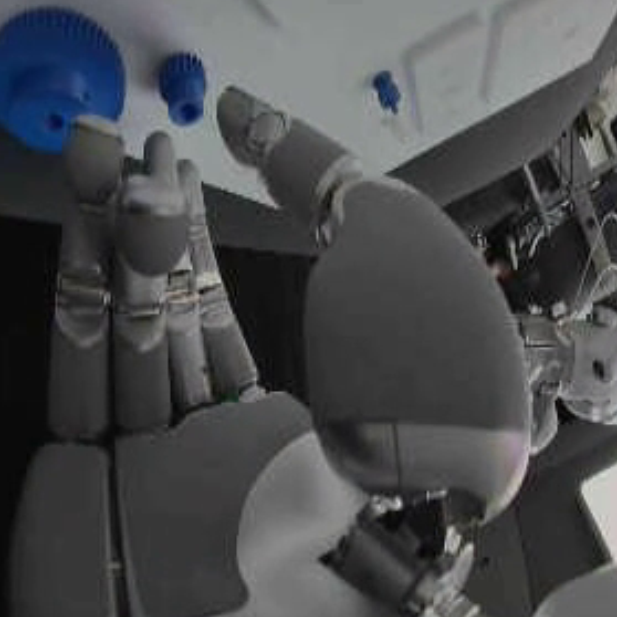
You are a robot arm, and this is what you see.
Question: For this photo, is pixel (509, 147) or pixel (56, 118) closer to the camera?
Answer: pixel (56, 118)

Question: Quick one: depth of the small blue gear near (184, 87) (m)?
Answer: 0.094

Question: Need depth of the large blue gear near (43, 71) from the camera. Give it in m.
Answer: 0.061

